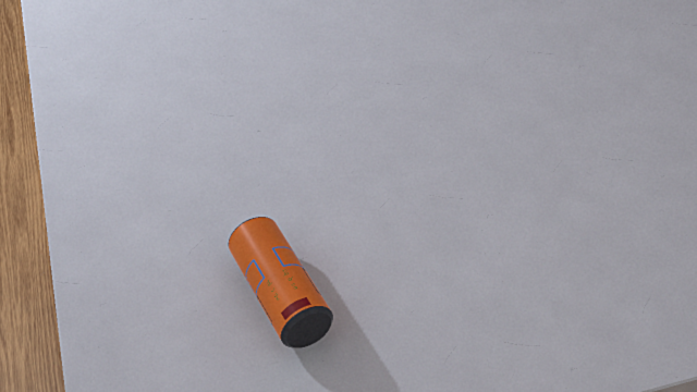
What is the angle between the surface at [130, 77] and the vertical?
90 degrees.
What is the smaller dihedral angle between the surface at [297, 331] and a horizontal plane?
90 degrees.
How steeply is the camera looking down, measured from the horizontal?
45 degrees.
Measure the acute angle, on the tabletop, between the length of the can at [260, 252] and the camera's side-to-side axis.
63 degrees.
